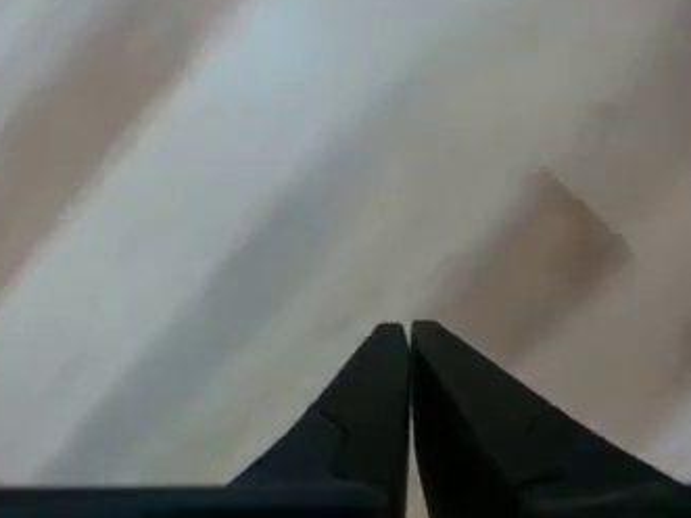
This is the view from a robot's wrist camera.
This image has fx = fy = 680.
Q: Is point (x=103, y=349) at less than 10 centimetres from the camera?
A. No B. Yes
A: A
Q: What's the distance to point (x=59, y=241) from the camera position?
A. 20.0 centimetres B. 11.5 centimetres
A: A
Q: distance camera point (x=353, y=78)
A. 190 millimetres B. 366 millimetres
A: A
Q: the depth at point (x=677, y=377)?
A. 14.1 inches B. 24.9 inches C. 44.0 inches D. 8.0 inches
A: D
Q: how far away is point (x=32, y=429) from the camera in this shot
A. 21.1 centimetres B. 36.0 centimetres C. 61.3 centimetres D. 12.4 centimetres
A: A
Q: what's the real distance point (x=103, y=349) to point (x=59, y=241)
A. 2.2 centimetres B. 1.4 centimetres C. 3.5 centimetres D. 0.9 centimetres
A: C
